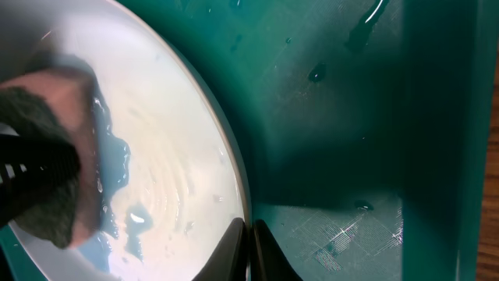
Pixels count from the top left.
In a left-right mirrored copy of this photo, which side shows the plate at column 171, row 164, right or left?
right
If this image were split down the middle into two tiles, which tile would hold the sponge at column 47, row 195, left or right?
left
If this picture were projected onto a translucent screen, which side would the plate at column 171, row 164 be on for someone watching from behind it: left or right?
right
